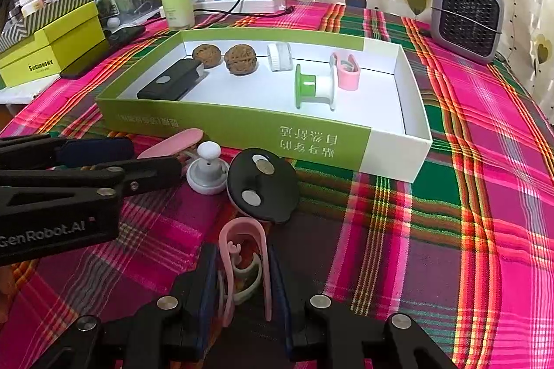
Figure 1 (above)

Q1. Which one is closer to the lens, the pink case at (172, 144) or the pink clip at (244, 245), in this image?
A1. the pink clip

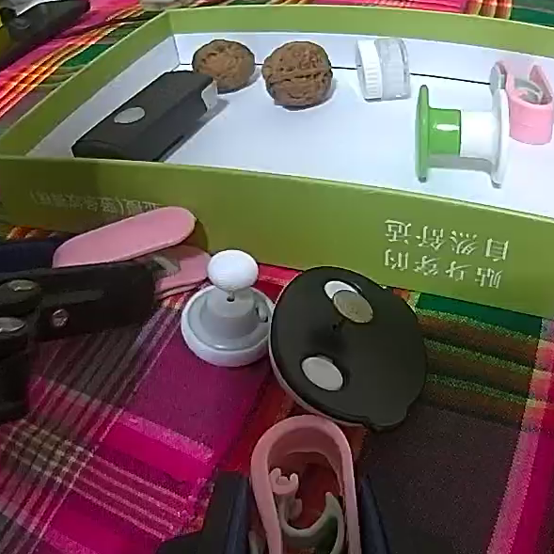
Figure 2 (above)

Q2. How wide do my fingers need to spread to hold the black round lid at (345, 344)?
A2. 4 cm

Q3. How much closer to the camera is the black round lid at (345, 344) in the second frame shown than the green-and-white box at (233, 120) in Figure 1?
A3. 2 cm

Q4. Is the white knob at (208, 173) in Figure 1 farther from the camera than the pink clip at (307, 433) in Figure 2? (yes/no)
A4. yes

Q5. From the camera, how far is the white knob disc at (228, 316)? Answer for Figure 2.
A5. 14 cm

